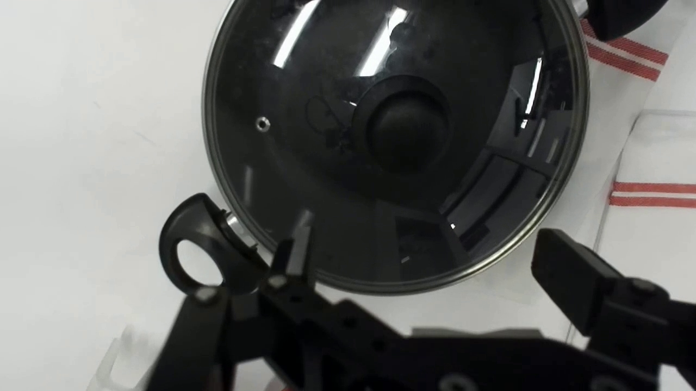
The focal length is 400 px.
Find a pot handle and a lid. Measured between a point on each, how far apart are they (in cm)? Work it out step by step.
Pot handle: pixel (197, 224), depth ≈ 27.7 cm
Lid: pixel (395, 109), depth ≈ 20.9 cm
Offset across the image ≈ 14.5 cm
Depth offset = 27.7 - 20.9 = 6.8 cm
Total distance = sqrt(offset across the image^2 + depth offset^2) = sqrt(14.5^2 + 6.8^2) = 16.0 cm
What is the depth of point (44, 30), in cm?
34.1
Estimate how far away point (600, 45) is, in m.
0.350
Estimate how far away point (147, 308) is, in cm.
42.3
